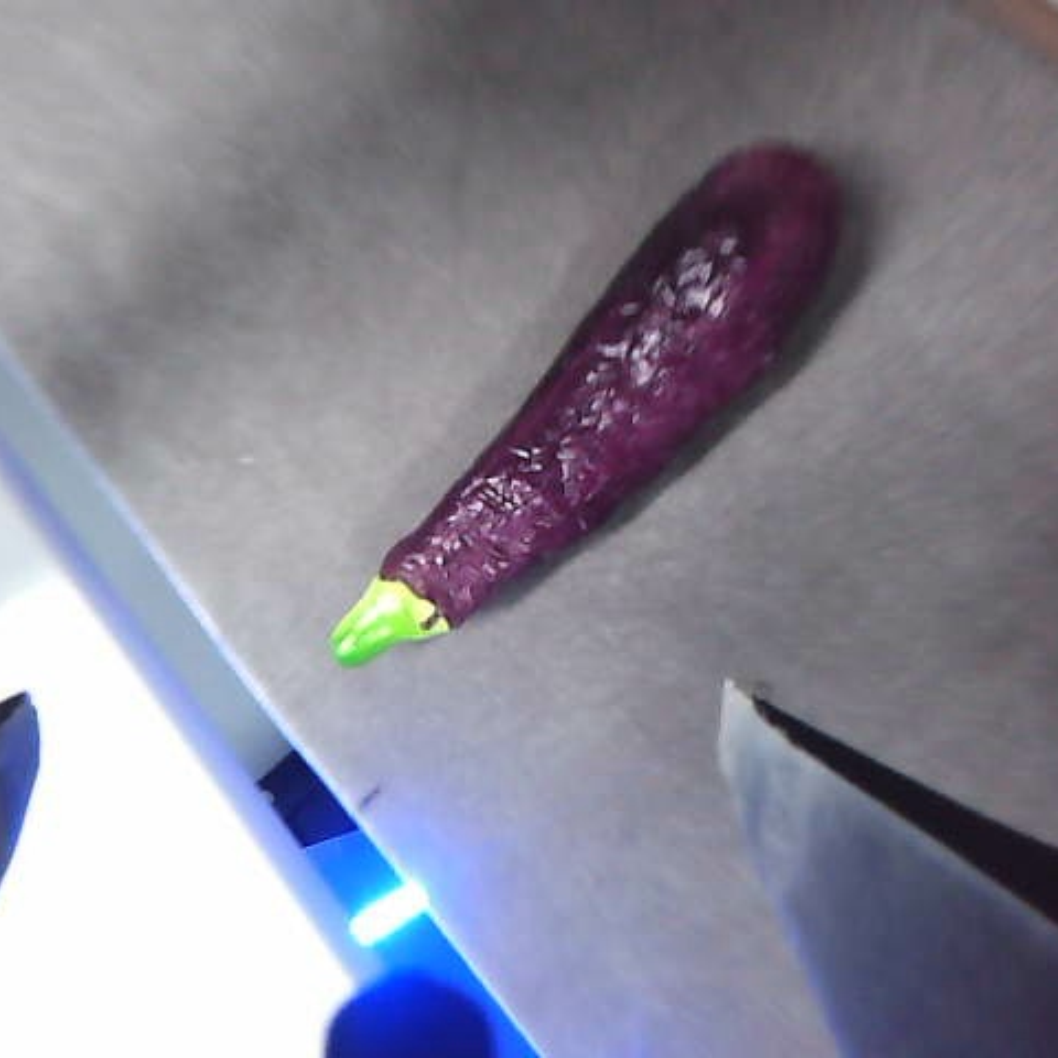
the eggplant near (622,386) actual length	147 mm
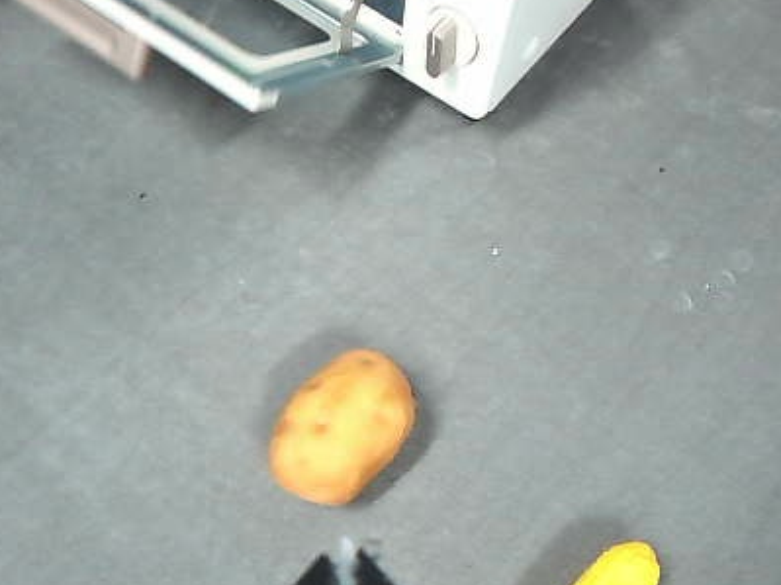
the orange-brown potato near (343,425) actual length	90 mm
